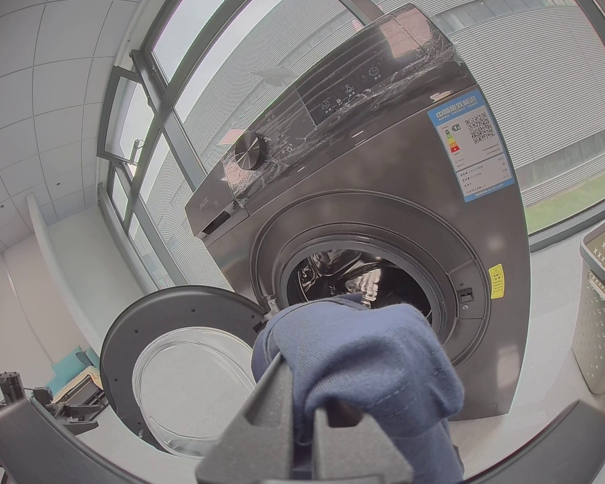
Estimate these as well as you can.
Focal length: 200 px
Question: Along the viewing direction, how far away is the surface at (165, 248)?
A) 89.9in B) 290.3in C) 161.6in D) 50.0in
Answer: A)

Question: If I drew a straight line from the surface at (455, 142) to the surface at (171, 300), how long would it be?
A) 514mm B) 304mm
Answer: A)

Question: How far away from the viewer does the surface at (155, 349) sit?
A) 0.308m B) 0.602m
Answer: A)

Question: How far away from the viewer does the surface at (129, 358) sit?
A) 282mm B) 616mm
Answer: A)

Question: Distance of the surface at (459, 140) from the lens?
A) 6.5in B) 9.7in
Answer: A)

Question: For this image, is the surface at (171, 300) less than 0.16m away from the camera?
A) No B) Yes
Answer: A)

